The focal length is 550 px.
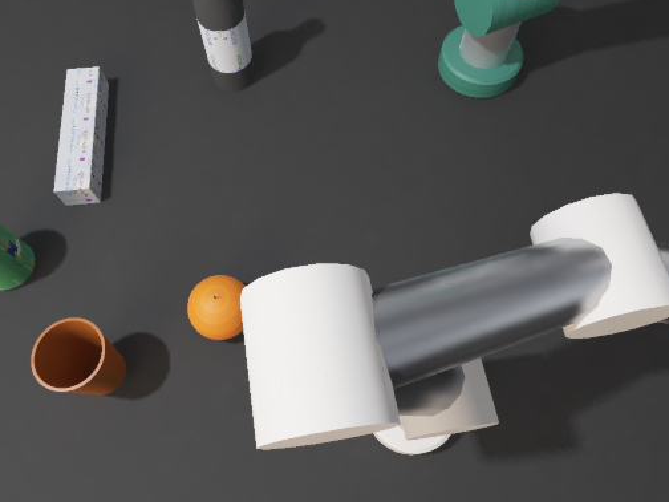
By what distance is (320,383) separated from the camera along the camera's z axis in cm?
25.3

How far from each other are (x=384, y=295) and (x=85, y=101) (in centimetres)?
59.5

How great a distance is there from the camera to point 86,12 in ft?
2.718

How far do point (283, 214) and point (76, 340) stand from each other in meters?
0.282

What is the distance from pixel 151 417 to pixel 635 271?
0.491 meters

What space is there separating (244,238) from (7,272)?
27.6 centimetres

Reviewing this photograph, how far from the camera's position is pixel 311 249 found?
0.684 m

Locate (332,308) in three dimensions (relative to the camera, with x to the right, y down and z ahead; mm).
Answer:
(-1, 28, 268)

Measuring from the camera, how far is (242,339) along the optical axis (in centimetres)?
63.9

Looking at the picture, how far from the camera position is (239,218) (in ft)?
2.292

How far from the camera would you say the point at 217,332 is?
593mm

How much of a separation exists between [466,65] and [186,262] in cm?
45.4

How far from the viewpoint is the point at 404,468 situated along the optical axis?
59.1 centimetres

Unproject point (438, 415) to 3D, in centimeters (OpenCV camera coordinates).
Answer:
(7.5, 11.9, 40.8)

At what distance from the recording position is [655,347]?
64.7 centimetres

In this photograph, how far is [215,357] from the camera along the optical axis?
630 millimetres

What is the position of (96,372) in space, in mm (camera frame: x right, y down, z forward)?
(-230, 117, 525)
